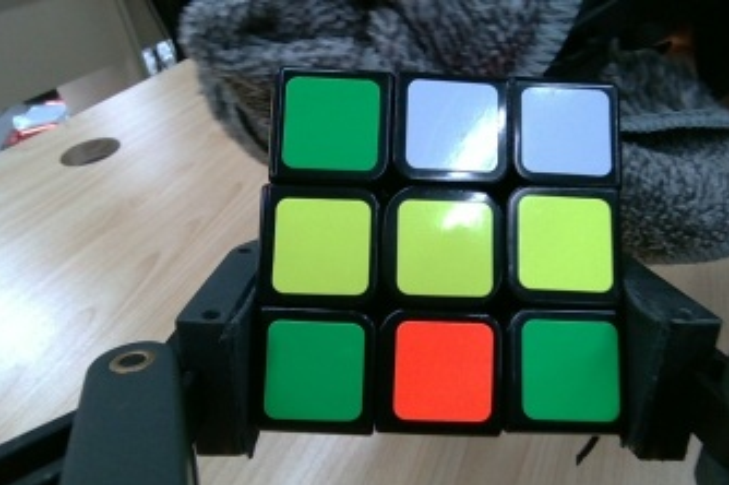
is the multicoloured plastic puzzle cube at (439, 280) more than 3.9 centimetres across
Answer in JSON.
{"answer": true}

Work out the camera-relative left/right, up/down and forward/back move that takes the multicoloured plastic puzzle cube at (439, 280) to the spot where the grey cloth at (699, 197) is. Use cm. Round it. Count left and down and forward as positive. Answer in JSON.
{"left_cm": -7, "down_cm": -2, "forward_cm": 4}

